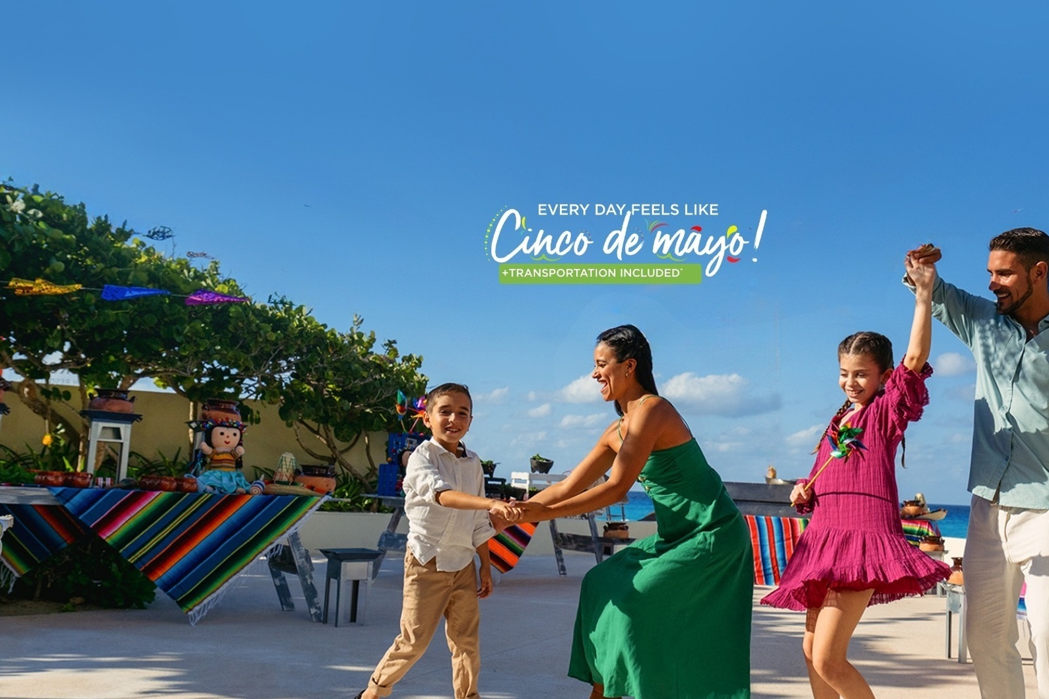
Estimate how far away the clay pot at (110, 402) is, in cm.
681.2
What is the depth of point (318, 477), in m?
7.402
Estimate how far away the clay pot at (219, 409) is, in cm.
708.6
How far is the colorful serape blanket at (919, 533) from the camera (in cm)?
791.0
